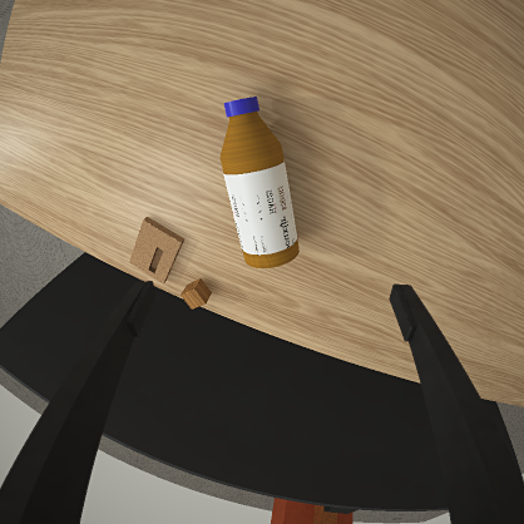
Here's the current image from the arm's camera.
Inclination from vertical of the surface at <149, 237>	90°
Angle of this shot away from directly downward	32°
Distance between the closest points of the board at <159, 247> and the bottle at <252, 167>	81 millimetres
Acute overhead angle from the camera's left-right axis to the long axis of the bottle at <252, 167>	78°
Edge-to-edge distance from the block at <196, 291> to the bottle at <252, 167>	84 millimetres
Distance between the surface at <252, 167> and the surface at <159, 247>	173 millimetres
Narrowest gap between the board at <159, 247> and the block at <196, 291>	27 millimetres
